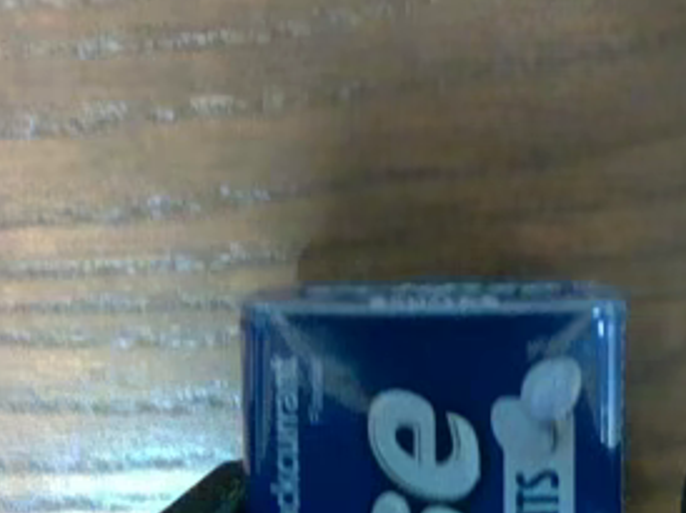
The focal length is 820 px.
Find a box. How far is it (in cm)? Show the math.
Pixel: (434, 389)
Endpoints: (251, 481), (619, 481)
Apparent size = 619 - 251 = 368 px
Actual size ~ 3.7 cm
Distance from the camera = focal length * actual size / apparent size = 820 * 3.7 / 368 = 8.2 cm
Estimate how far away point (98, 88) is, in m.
0.103
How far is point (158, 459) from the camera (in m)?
0.103
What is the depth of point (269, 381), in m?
0.080
